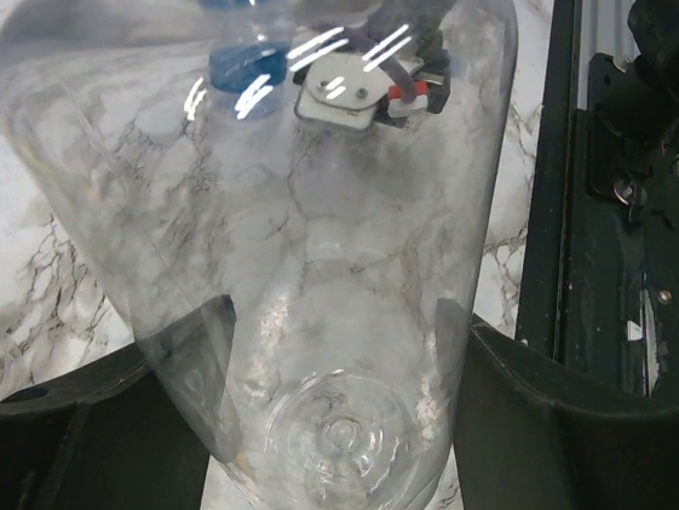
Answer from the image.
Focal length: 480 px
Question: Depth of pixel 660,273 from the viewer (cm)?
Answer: approximately 37.4 cm

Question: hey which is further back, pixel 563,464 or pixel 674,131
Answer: pixel 674,131

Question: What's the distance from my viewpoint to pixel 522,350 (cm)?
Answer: approximately 9.7 cm

